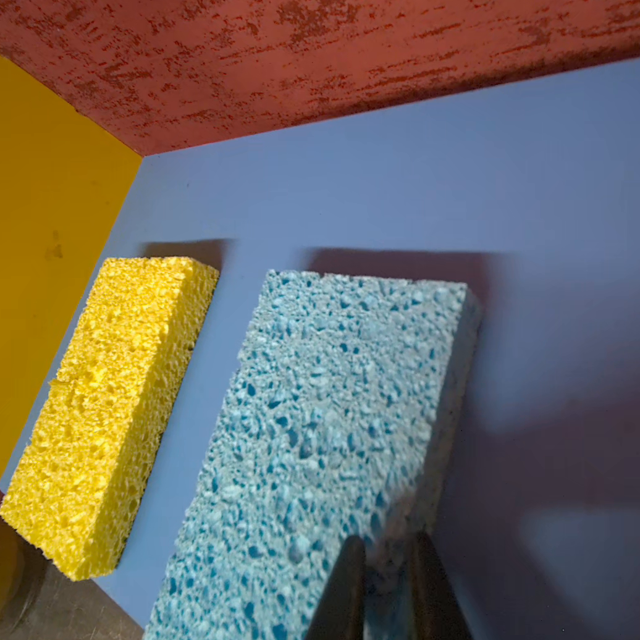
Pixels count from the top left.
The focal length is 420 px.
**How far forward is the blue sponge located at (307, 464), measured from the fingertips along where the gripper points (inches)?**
About 0.8 in.

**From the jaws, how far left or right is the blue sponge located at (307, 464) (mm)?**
Roughly 18 mm left for the blue sponge located at (307, 464).

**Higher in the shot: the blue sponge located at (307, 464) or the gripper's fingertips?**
In the shot, the blue sponge located at (307, 464) appears higher than the gripper's fingertips.

